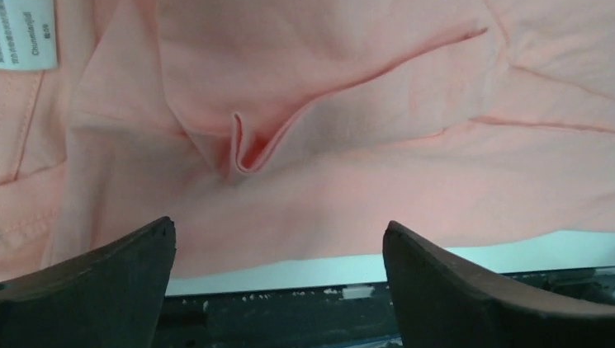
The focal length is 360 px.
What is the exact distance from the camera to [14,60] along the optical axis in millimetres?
121

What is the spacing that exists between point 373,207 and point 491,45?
0.124 metres

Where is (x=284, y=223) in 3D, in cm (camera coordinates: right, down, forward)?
(-1.4, 3.0, 21.4)

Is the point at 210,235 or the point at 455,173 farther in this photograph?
the point at 455,173

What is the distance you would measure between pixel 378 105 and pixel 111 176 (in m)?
0.143

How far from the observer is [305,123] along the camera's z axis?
0.180m

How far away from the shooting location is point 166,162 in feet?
0.544

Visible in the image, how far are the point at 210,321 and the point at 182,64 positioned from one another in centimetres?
15.8

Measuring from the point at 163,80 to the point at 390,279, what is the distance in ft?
0.408

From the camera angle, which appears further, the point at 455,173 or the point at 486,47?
the point at 455,173

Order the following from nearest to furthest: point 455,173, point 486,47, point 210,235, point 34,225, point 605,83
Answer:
1. point 34,225
2. point 210,235
3. point 486,47
4. point 455,173
5. point 605,83

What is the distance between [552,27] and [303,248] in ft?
0.712

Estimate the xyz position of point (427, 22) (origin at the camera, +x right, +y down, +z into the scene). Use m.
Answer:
(0.064, -0.082, 0.196)

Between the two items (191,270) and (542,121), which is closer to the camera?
(191,270)

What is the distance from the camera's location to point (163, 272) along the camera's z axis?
0.130m

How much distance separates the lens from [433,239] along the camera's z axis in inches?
11.40

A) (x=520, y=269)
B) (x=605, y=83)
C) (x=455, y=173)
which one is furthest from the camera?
(x=520, y=269)

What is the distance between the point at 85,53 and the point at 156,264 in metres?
0.085

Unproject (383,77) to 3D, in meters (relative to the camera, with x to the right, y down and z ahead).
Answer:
(0.041, -0.053, 0.196)

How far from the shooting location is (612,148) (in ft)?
1.145

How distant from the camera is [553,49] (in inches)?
9.77

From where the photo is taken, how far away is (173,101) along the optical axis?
15.5 cm

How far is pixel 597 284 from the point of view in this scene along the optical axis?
48.5 cm
